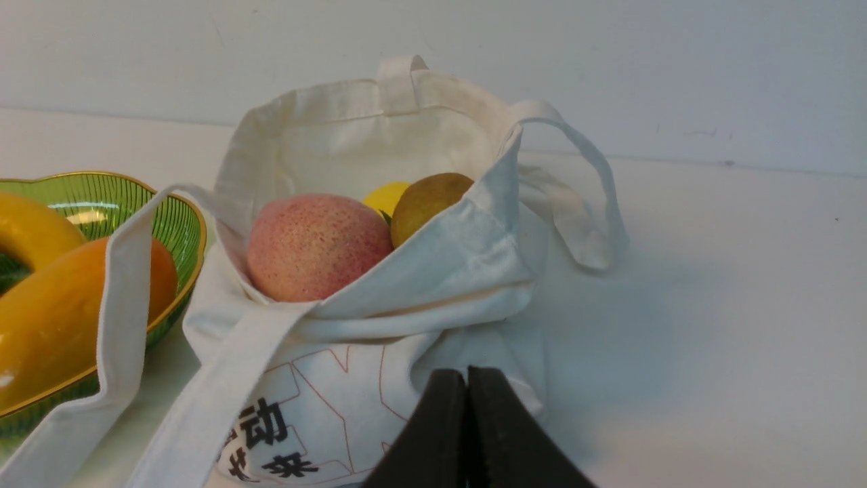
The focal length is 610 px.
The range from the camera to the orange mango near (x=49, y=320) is 29 cm.
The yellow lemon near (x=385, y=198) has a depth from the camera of 37 cm.
